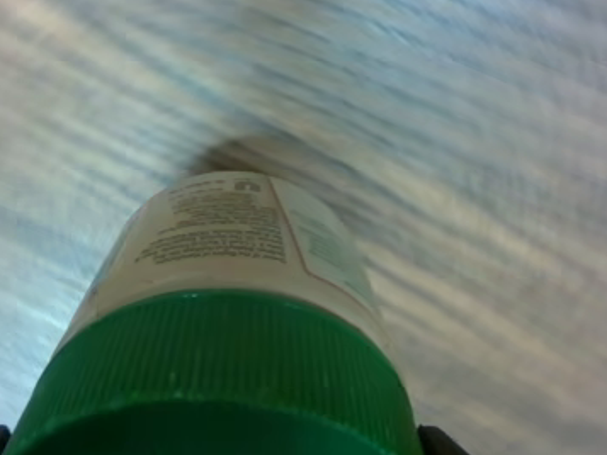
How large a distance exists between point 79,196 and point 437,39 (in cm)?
12.1

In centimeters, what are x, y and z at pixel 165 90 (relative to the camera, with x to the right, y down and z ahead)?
(-4.3, -4.2, 16.8)

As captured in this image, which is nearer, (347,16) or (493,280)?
(347,16)

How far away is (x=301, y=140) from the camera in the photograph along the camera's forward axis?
17.4 cm

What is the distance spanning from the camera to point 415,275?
190 mm

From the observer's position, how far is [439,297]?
19.3cm

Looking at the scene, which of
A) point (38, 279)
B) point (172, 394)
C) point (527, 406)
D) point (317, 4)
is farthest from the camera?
point (527, 406)

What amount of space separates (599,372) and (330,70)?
0.459 feet

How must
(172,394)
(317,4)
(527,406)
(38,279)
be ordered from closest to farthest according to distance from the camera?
(172,394) < (317,4) < (38,279) < (527,406)

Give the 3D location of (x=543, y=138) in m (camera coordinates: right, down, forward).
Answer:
(0.071, -0.027, 0.178)

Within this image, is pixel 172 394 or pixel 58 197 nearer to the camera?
pixel 172 394

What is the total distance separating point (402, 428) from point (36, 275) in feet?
0.51

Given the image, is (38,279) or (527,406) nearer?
(38,279)

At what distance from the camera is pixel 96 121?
16.9cm

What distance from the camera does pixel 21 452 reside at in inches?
2.35

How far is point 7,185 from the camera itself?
0.572 feet

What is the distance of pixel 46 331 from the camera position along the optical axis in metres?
0.19

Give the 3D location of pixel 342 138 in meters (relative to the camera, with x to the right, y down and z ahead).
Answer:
(0.011, -0.027, 0.175)

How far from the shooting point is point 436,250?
0.19 metres

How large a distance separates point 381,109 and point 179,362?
0.13 metres

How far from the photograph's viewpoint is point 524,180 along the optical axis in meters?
0.18

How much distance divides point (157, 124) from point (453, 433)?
6.05 inches
